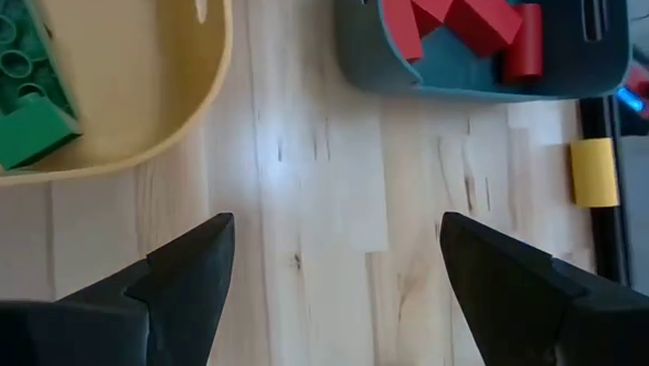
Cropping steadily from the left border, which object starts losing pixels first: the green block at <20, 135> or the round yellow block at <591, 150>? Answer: The green block
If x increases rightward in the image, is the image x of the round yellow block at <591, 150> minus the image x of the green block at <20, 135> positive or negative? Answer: Positive
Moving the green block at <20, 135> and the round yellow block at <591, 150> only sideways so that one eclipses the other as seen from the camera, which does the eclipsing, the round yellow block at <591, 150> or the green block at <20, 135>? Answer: The green block
